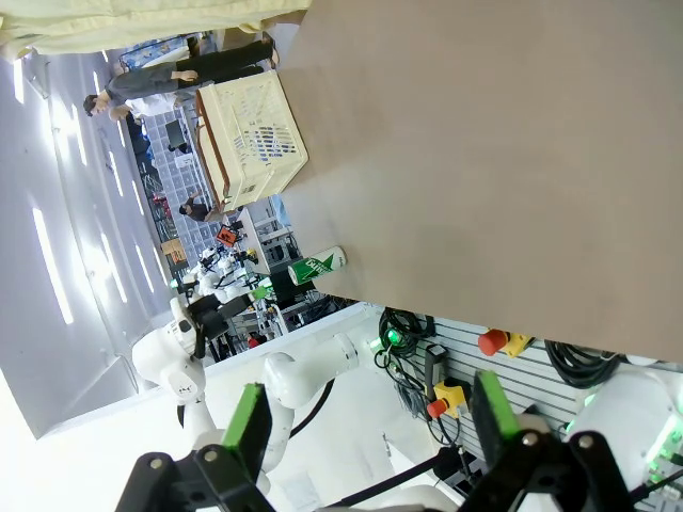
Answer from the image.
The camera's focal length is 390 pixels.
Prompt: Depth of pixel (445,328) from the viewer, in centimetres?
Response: 82.8 cm

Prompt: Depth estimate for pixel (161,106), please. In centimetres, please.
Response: 253.3 cm

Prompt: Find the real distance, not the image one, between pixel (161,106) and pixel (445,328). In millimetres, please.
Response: 2707 mm

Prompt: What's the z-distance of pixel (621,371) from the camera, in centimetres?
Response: 39.7 cm

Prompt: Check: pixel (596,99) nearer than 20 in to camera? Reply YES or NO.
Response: YES

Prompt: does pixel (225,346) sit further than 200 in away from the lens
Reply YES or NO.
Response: NO

